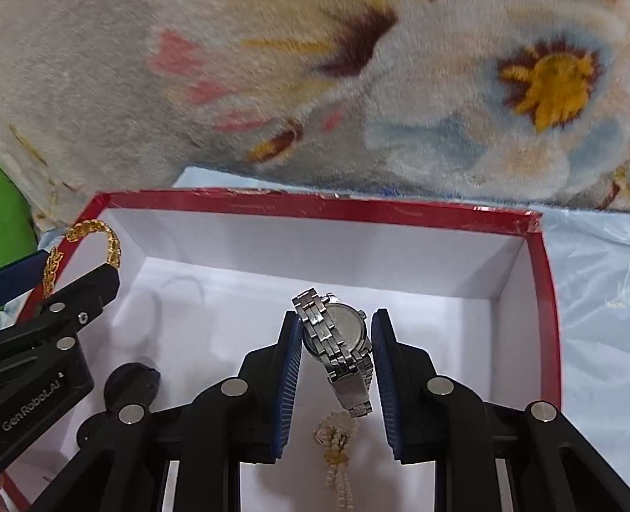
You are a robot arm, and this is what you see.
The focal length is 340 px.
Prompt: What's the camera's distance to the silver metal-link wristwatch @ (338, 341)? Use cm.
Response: 12.0 centimeters

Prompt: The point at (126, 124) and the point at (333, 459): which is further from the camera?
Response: the point at (126, 124)

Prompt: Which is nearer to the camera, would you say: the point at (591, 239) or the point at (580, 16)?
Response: the point at (580, 16)

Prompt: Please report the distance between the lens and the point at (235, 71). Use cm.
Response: 19.2 centimeters

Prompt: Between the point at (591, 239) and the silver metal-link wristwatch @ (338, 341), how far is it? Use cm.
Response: 20.9 centimeters

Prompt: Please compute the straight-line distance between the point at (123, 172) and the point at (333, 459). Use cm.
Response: 30.9 centimeters

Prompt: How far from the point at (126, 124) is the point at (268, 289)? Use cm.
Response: 18.5 centimeters

